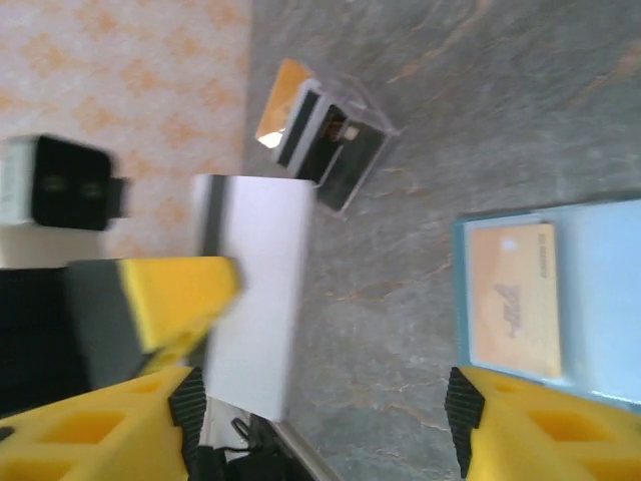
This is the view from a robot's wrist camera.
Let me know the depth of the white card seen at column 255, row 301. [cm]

approximately 14 centimetres

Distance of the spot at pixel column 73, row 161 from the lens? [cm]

approximately 18 centimetres

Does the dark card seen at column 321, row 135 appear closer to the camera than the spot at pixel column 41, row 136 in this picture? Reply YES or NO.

NO

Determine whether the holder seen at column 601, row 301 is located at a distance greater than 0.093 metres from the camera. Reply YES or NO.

YES

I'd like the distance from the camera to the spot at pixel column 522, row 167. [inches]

approximately 9 inches

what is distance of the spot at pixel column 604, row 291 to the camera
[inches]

approximately 8 inches

